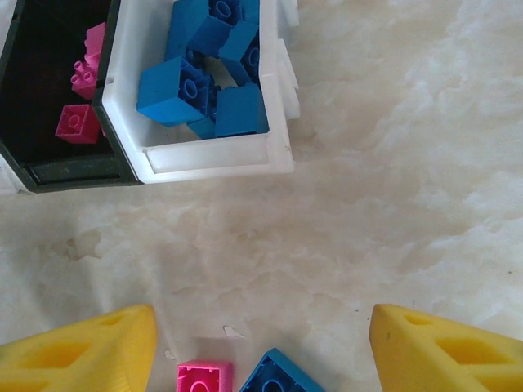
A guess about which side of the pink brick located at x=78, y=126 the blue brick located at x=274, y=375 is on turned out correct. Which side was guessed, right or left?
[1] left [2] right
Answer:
2
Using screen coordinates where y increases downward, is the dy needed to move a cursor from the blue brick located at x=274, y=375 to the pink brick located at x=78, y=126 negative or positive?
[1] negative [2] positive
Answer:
1
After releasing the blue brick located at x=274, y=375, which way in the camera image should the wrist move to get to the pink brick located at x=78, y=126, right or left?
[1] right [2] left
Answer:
2
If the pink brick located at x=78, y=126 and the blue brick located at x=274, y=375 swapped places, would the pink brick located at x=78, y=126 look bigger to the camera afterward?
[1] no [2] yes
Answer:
2
